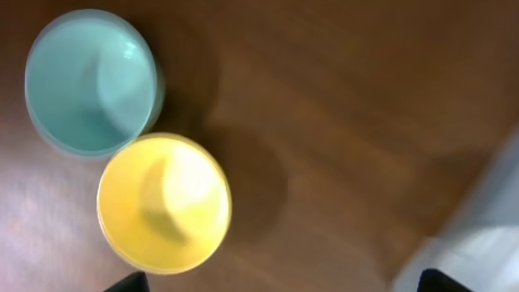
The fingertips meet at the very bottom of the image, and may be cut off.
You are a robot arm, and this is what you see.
The yellow bowl near column 163, row 194 sits 13.8 inches from the camera.
The lateral shift required before the jaws line up with the yellow bowl near column 163, row 194 is 4.9 inches to the left.
Relative to the jaws, the side-to-side position of the blue bowl near column 93, row 80 is 7.6 inches to the left.
The z-distance from the camera to the blue bowl near column 93, row 80 is 13.6 inches.
